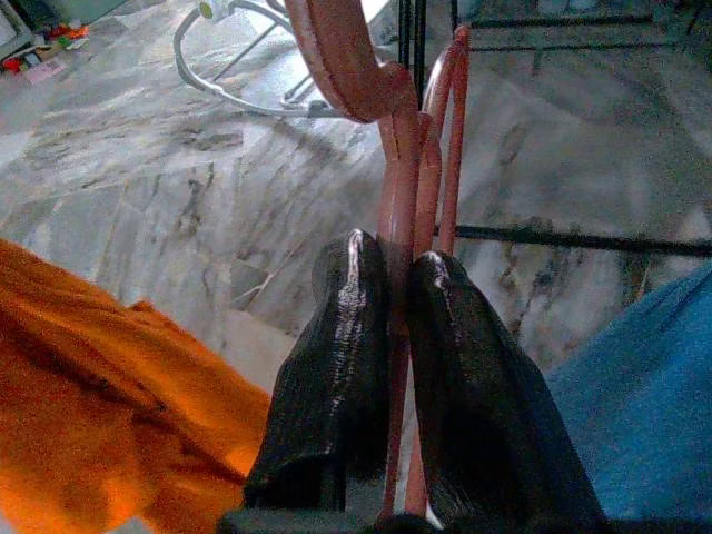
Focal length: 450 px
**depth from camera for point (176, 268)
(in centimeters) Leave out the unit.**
95.8

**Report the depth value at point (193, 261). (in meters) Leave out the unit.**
0.962

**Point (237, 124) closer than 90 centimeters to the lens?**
no

